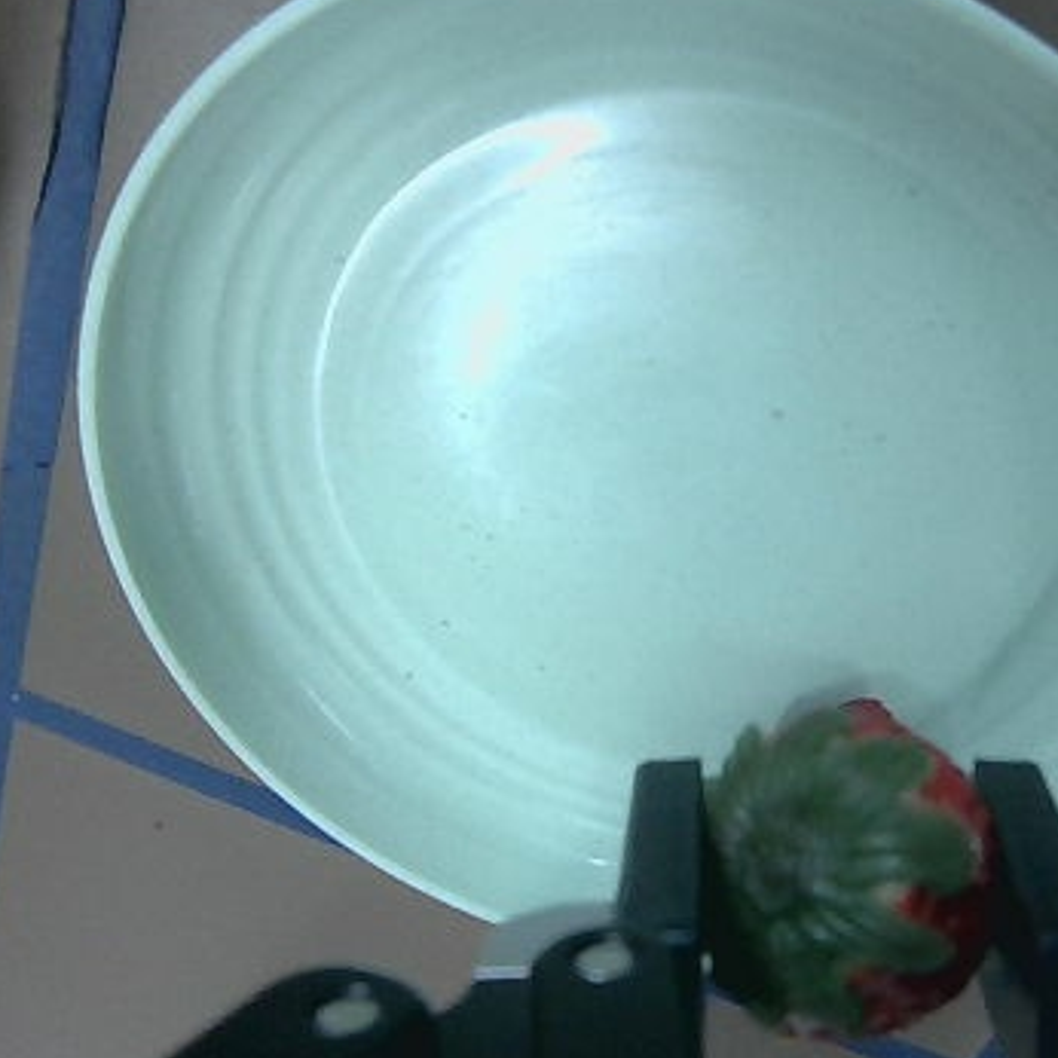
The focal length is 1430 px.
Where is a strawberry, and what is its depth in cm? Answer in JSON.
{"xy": [848, 830], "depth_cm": 12.6}
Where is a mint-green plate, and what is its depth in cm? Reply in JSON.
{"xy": [643, 328], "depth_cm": 23.3}
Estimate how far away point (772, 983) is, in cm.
12.8
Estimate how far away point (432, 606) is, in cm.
26.9
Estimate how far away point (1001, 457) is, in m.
0.234
